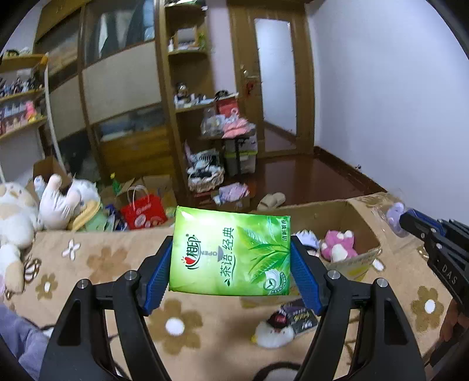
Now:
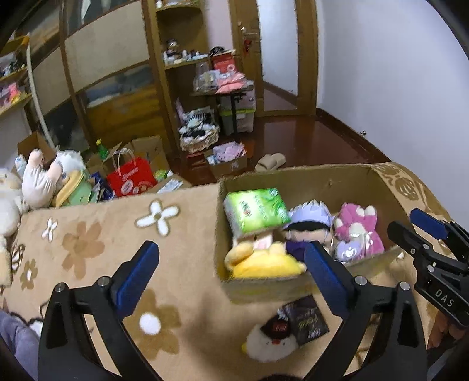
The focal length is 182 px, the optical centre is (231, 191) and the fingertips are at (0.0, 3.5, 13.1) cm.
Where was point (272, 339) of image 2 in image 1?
[274, 328]
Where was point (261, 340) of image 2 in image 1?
[266, 330]
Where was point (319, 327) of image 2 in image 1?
[310, 320]
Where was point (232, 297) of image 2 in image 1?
[243, 301]
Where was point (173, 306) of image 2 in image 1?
[196, 311]
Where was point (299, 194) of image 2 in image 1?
[293, 225]
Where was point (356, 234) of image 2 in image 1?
[337, 252]
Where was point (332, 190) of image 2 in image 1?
[318, 221]
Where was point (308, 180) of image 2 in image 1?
[299, 215]
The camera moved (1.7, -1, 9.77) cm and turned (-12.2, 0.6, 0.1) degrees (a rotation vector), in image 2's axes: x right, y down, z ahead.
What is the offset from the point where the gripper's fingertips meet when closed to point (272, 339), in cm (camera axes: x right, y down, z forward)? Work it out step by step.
In image 1: (274, 328)
Lens distortion: noticeable, but triangulation still works here
Corrected for the turn = (274, 328) rotated by (12.2, -0.6, -0.1) degrees = (267, 275)
Parallax in y = 275 - 339 = -64 px
Pixels from centre = 275 - 191 = 84 px
Depth = (focal length · move down - pixels from centre · move ahead) / parallax = (182 · (-1) - 84 · 9.77) / (-64) = (-182 - 820.68) / (-64) = -1002.68 / (-64) = 15.7 cm
Right of the camera ≈ 4.7 cm
Down from the camera ≈ 17.4 cm
From the fingertips = (right, down, depth) - fingertips = (4.7, 17.4, 15.7) - (0.0, 3.5, 13.1) = (4.7, 13.9, 2.6) cm
Between the fingers? no
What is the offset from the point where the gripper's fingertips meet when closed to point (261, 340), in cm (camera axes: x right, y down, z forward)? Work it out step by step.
In image 1: (266, 330)
Lens distortion: noticeable, but triangulation still works here
Corrected for the turn = (266, 330) rotated by (12.2, -0.6, -0.1) degrees = (260, 276)
Parallax in y = 276 - 340 = -64 px
Pixels from centre = 276 - 191 = 85 px
Depth = (focal length · move down - pixels from centre · move ahead) / parallax = (182 · (-1) - 85 · 9.77) / (-64) = (-182 - 830.45) / (-64) = -1012.45 / (-64) = 15.8 cm
Right of the camera ≈ 3.6 cm
Down from the camera ≈ 17.7 cm
From the fingertips = (right, down, depth) - fingertips = (3.6, 17.7, 15.8) - (0.0, 3.5, 13.1) = (3.6, 14.2, 2.7) cm
Between the fingers? no
